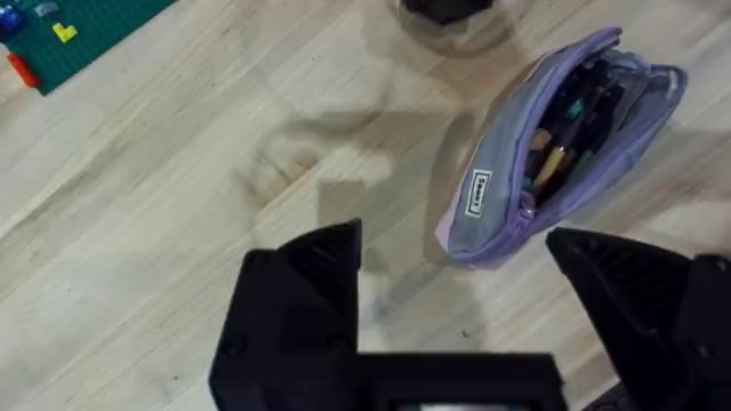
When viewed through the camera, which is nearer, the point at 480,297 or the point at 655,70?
the point at 655,70

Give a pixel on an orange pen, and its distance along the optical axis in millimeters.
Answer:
(548, 161), 363 millimeters

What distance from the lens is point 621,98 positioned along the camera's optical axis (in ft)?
1.185

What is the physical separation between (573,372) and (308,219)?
1.001 ft

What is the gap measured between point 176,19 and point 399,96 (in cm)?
22.0

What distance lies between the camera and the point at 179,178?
0.401 meters

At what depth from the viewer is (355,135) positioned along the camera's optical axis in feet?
1.301

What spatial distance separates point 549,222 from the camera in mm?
325

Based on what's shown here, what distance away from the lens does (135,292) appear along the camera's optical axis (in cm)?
41.0

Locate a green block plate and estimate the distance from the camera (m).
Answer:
[80, 40], 0.390 m

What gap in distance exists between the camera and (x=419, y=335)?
1.357ft

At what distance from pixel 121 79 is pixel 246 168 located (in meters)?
0.144

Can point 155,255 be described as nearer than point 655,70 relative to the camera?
No

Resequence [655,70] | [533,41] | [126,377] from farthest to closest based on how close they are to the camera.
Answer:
[126,377]
[533,41]
[655,70]

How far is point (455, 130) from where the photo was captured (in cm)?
39.6

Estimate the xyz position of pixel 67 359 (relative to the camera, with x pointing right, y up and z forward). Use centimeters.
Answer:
(-29.5, -15.0, 41.7)

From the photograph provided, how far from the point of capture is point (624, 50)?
0.390 metres

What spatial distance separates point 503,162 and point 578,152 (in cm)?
8.9

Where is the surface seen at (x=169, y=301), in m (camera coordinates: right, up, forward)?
(-0.190, -0.091, 0.411)
